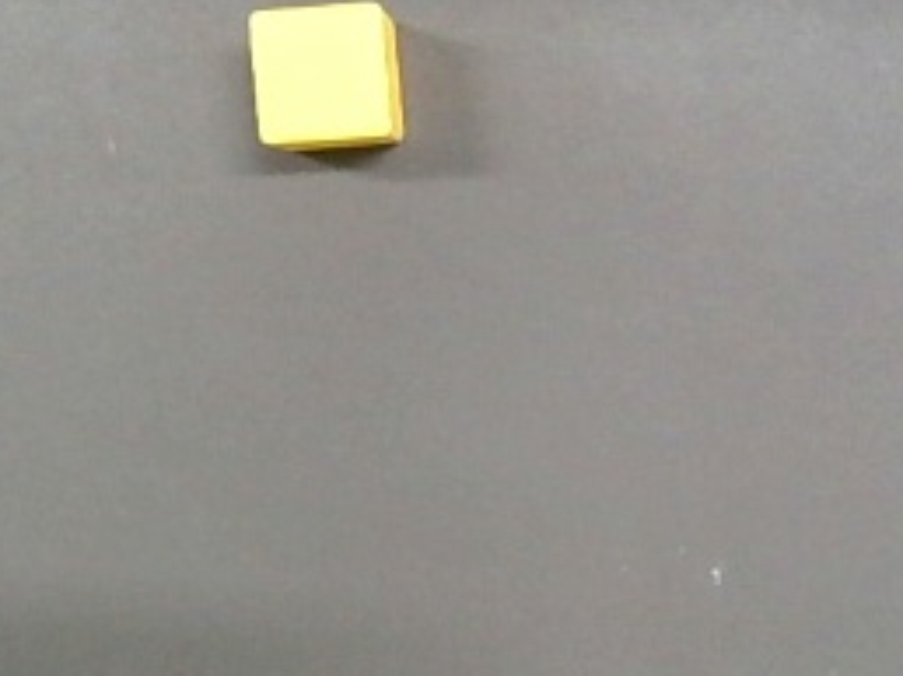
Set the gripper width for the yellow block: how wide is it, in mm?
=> It measures about 52 millimeters.
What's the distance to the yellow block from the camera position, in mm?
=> That's 504 millimeters.
